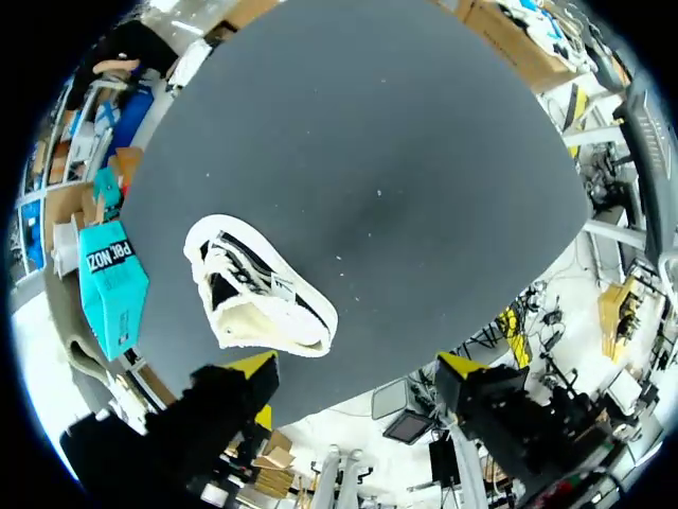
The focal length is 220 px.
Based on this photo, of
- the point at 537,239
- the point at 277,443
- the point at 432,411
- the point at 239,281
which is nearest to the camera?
the point at 239,281

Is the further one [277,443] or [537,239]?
[277,443]

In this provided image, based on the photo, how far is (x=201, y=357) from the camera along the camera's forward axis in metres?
0.390

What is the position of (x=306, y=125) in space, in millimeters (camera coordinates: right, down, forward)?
(-61, -190, 240)

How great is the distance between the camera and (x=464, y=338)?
302 mm

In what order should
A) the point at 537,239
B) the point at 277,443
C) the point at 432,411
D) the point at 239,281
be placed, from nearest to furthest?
the point at 239,281
the point at 537,239
the point at 432,411
the point at 277,443

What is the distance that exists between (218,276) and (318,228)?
0.140 m

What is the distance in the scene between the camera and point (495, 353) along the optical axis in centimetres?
82.0

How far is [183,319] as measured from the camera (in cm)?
36.5

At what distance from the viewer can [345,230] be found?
0.277 m

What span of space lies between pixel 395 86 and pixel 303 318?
0.323m

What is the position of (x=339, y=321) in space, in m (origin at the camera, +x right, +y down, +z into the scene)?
(-0.020, 0.073, 0.315)

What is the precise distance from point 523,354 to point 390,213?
1.467m

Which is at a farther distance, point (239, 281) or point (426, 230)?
point (426, 230)

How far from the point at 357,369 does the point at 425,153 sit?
332 mm

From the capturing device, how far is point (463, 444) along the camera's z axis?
64.2 cm

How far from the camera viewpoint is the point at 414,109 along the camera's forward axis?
220 millimetres

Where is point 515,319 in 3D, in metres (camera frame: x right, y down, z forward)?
(0.949, 0.282, 1.031)

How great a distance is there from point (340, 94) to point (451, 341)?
0.387 m

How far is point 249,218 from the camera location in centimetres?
28.6

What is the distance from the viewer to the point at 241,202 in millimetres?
280

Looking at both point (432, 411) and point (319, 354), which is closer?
point (319, 354)

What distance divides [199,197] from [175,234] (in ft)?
0.320
